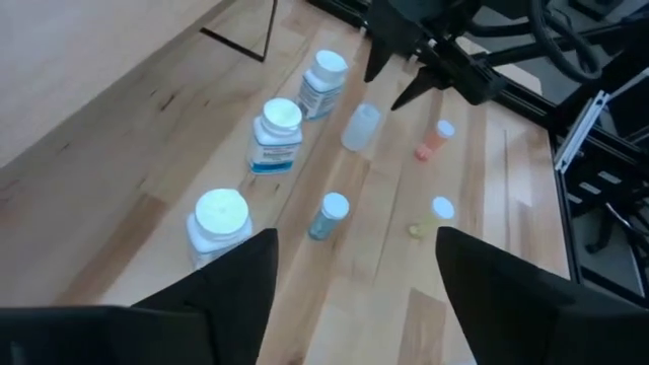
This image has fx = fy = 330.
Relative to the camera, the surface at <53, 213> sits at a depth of 28.7cm.
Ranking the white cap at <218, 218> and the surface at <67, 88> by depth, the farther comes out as the white cap at <218, 218>.
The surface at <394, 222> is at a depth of 40.7cm.
